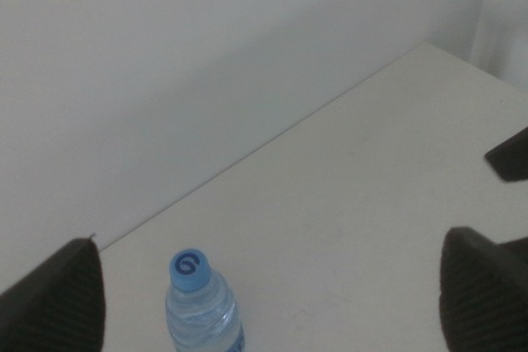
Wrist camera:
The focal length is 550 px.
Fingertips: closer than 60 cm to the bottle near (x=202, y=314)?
yes
